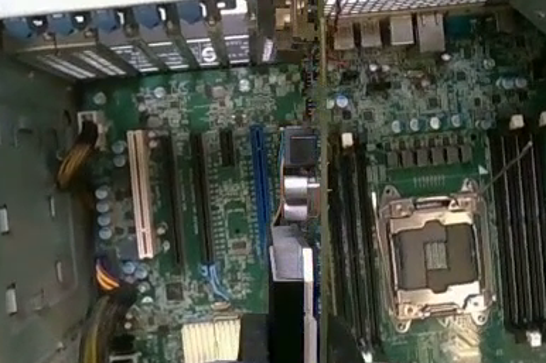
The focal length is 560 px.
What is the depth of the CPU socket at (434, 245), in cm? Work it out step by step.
Actual size: about 8.2 cm
Edges: (430, 197), (441, 315)
Size in pixels = sqrt((441 - 430)^2 + (315 - 197)^2) = 119 px
Depth = focal length * actual size / size in pixels = 560 * 8.2 / 119 = 38.6 cm
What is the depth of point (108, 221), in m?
0.374
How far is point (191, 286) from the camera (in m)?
0.384
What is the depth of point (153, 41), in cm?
28.6
